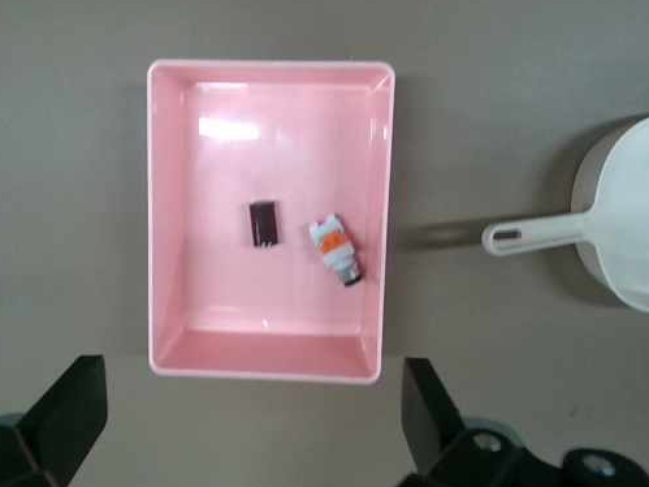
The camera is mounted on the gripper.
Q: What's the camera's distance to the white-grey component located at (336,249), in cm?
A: Roughly 58.1 cm.
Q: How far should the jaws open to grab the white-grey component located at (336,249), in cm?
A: Looks like 3.7 cm.
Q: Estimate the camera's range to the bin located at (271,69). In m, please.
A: Maybe 0.503 m.
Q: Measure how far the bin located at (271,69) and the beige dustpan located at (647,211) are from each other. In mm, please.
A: About 467 mm, straight-line.
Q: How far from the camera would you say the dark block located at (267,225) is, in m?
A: Close to 0.592 m.
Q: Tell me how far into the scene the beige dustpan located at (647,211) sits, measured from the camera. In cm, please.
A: Its depth is about 58.4 cm.
